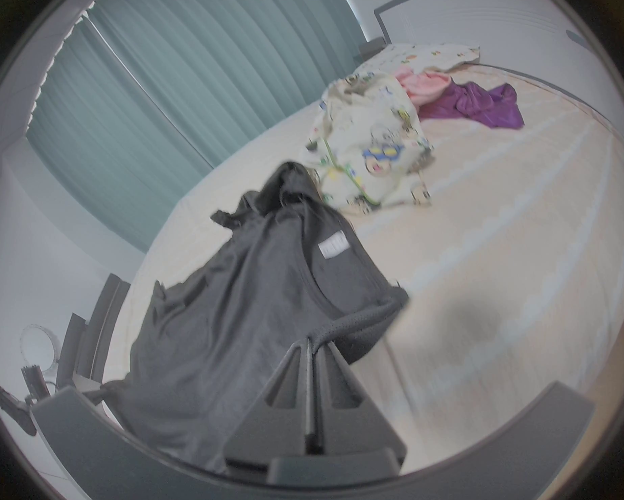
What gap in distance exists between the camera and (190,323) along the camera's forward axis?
22.7 centimetres

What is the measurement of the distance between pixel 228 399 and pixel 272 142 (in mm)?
798

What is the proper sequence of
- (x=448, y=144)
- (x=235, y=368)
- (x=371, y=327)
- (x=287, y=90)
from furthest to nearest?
1. (x=287, y=90)
2. (x=448, y=144)
3. (x=235, y=368)
4. (x=371, y=327)

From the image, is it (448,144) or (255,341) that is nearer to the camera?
(255,341)

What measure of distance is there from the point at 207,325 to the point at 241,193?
0.35 metres

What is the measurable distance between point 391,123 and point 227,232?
0.34m

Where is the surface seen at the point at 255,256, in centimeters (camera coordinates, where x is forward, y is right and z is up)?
(23.7, -7.9, -0.9)

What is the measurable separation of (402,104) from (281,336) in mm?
309

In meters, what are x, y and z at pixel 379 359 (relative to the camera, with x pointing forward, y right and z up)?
(0.113, 0.051, -0.081)

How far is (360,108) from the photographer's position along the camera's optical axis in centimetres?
18.4

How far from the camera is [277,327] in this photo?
16.0 cm

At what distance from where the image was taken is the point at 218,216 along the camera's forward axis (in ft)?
0.95

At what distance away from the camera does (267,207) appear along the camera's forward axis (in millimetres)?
252

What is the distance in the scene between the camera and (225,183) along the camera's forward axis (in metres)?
0.61

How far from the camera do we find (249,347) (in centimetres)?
16.2

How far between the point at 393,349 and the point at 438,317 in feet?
0.14

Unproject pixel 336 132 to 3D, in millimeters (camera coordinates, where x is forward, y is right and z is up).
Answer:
(206, 33, 156)

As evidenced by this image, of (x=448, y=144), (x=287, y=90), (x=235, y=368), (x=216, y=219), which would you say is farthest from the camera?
(x=287, y=90)

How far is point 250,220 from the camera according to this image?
0.30 m

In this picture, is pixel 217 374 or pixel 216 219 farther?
pixel 216 219

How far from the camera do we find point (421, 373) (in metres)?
0.09

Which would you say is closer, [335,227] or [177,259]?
[335,227]

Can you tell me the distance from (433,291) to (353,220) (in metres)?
0.12
